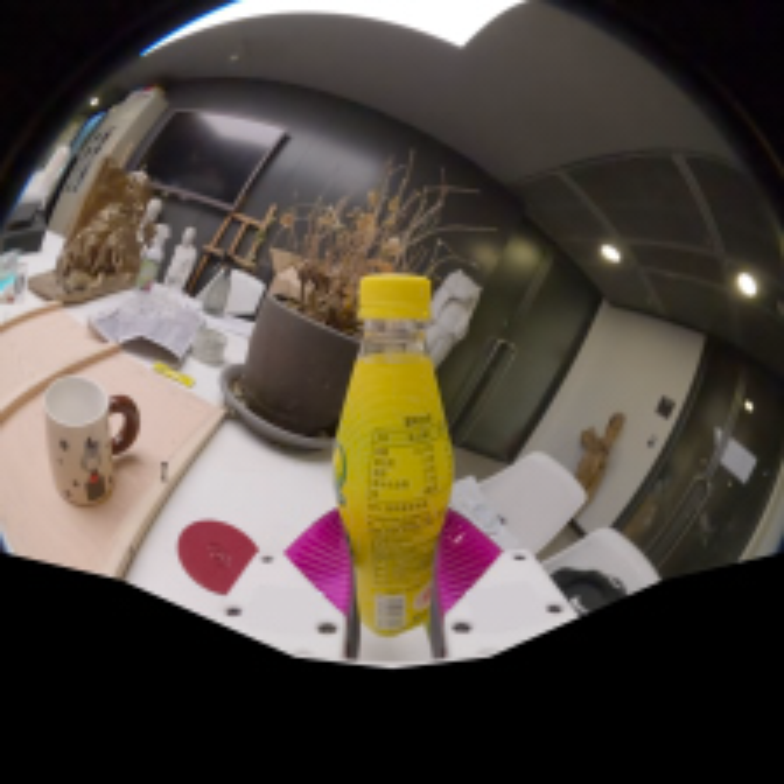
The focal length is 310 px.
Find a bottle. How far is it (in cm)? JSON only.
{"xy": [397, 456], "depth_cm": 10.4}
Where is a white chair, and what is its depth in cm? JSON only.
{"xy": [533, 498], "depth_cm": 106.3}
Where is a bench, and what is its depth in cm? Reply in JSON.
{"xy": [211, 474], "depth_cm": 32.8}
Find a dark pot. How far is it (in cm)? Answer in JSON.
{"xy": [302, 362], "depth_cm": 44.6}
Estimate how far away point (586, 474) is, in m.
2.575
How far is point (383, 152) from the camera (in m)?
2.117
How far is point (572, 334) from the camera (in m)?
3.442
